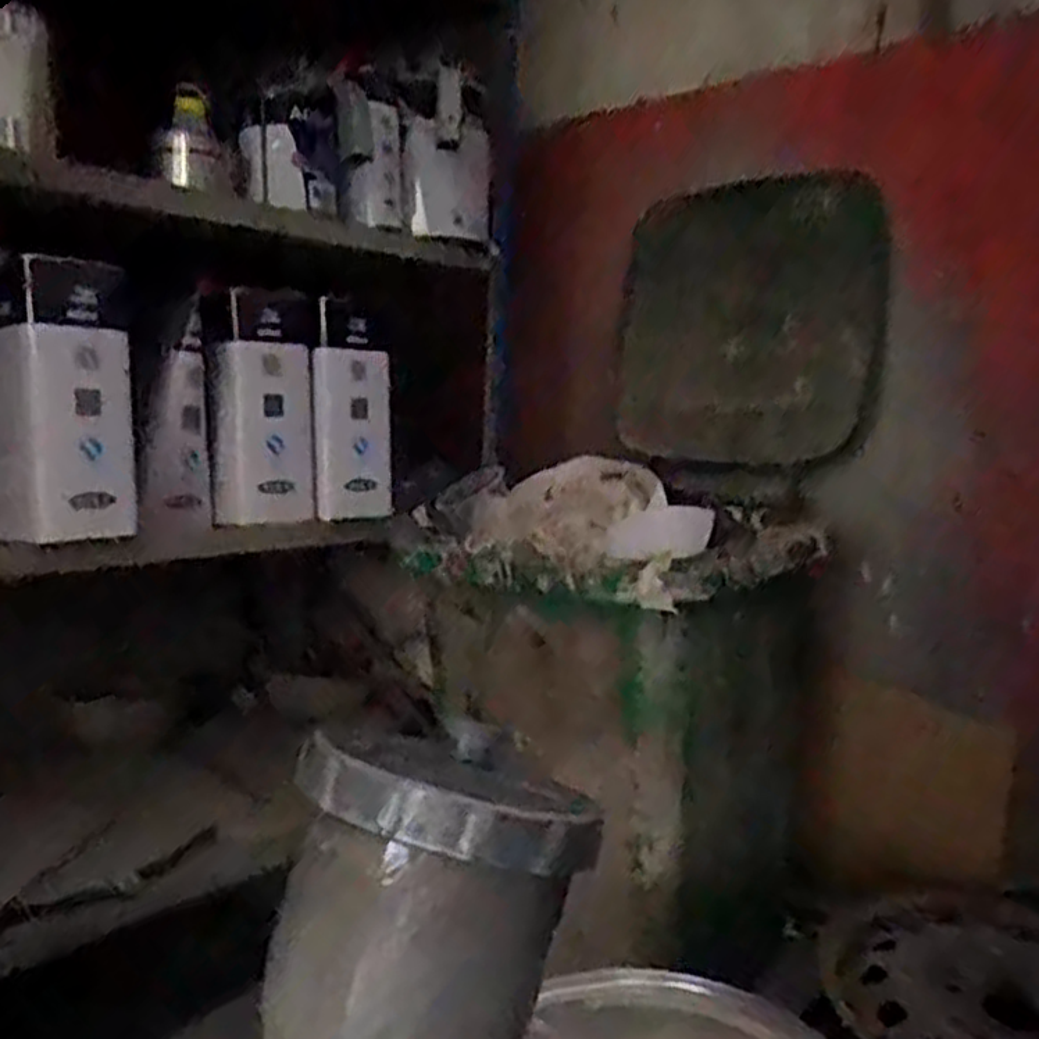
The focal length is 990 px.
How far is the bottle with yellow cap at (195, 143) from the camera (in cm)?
97.9
